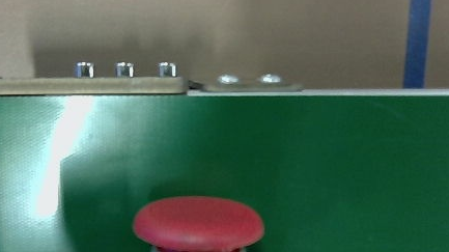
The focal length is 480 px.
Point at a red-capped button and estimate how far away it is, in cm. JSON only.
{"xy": [184, 222], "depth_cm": 14.2}
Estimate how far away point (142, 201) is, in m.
0.167
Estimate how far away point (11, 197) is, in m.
0.167
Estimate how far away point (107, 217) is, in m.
0.168
